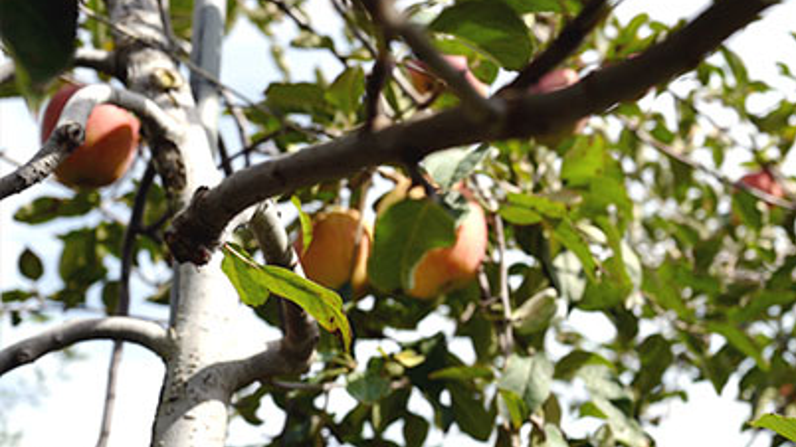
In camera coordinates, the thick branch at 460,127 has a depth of 569 millimeters.
